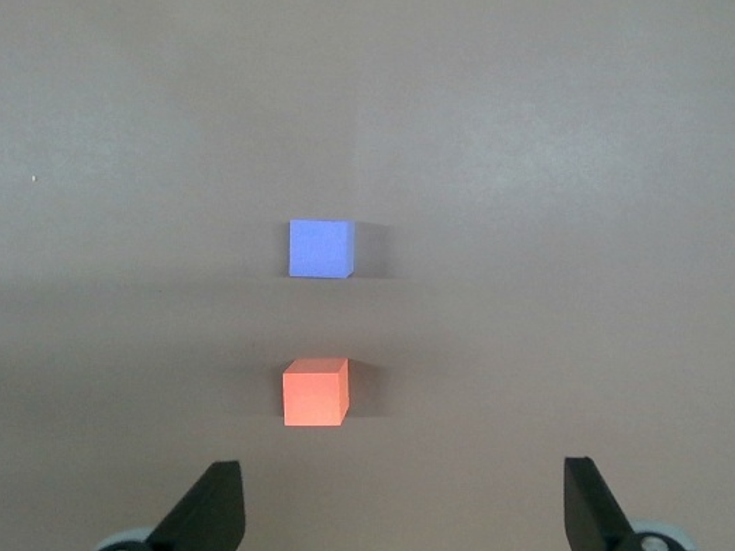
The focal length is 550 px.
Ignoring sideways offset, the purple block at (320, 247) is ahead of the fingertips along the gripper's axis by 421 mm.
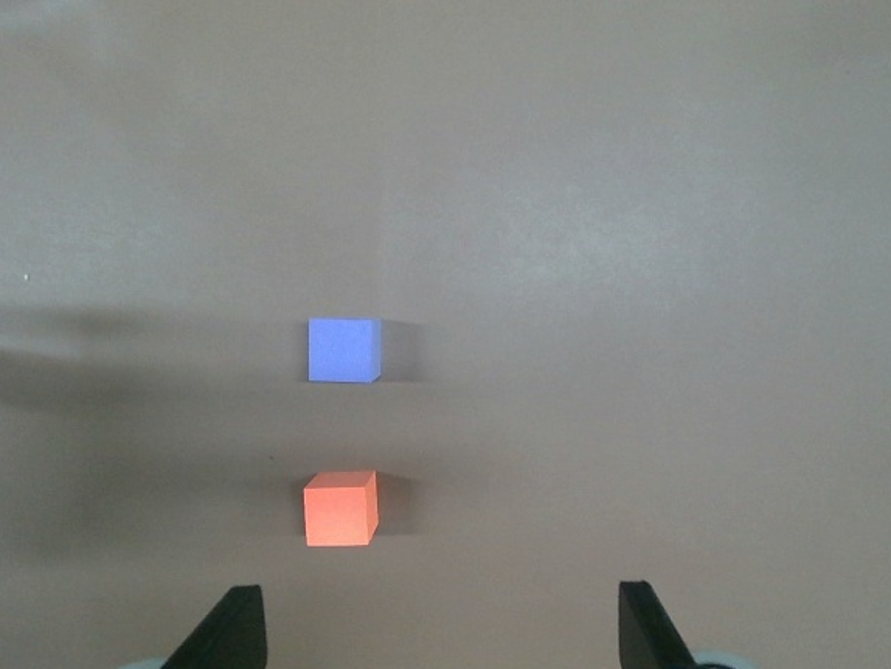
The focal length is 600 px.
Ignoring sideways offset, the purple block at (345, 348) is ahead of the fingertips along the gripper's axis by 418 mm.
